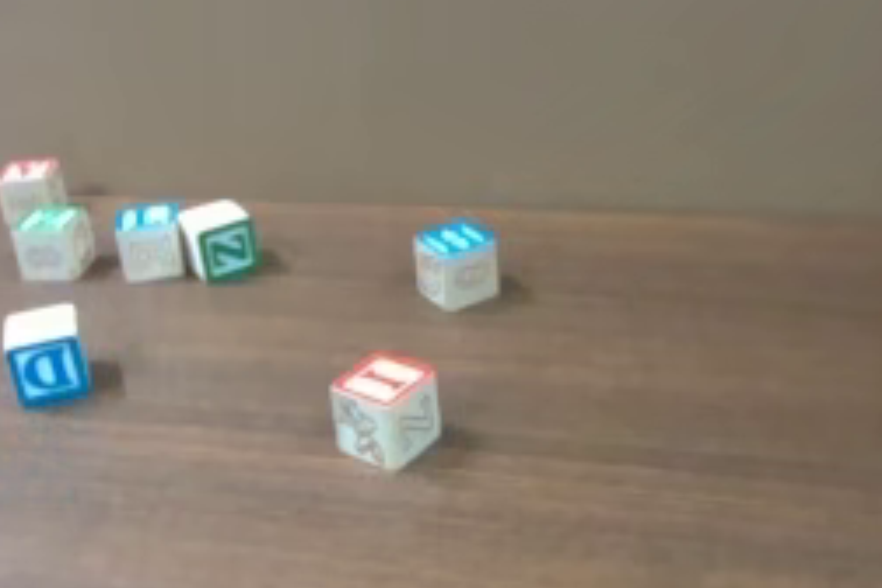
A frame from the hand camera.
A mislabeled point sits on the pale cube at pixel (386, 390) although it was supposed to mark the blue-faced cube at pixel (50, 372). Is the mistake an offset to the right or left?
Answer:
right
Between the pale cube at pixel (386, 390) and the blue-faced cube at pixel (50, 372), which has the larger pixel column number, counting from the image's left edge: the pale cube at pixel (386, 390) or the blue-faced cube at pixel (50, 372)?
Answer:
the pale cube
